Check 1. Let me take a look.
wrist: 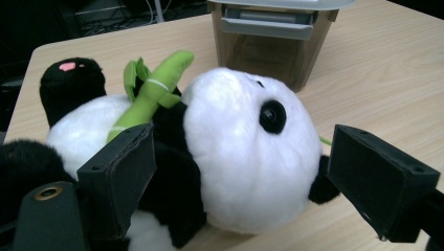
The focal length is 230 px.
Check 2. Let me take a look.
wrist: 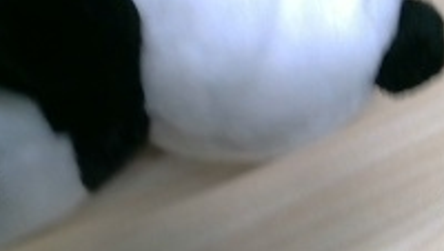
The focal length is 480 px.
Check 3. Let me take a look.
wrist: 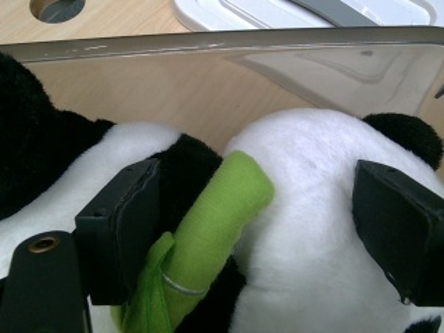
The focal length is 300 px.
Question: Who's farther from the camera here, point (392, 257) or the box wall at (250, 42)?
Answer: the box wall at (250, 42)

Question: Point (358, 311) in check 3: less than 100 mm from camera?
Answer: yes

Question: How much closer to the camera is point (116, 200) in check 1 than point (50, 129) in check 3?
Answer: 40 mm

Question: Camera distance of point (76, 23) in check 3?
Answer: 276 mm

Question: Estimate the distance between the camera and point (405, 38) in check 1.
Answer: 434 mm

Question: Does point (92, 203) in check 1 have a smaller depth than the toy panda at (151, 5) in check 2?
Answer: yes

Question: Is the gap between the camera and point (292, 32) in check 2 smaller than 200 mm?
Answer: yes

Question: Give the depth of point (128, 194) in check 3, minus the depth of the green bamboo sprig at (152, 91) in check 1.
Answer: -65 mm

